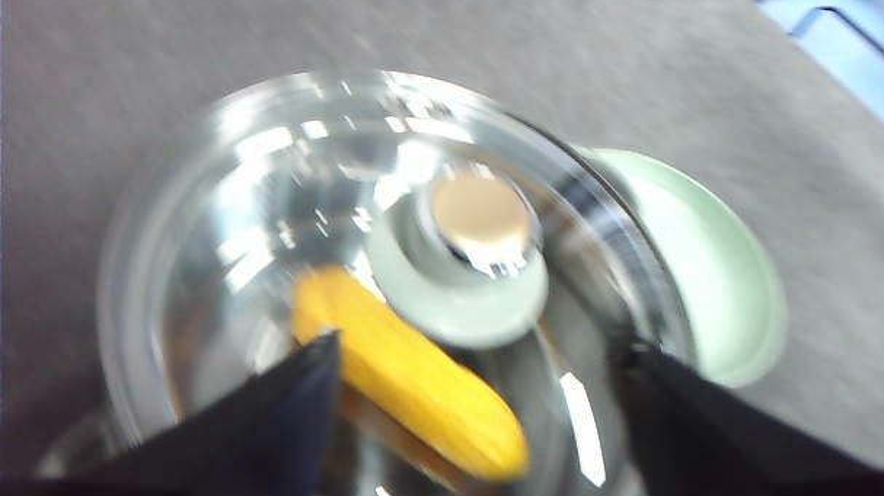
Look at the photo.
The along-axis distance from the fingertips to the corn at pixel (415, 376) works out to 7.7 cm.
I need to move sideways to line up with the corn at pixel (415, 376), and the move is 2.1 cm left.
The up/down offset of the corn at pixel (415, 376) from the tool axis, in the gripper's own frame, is 5.8 cm down.
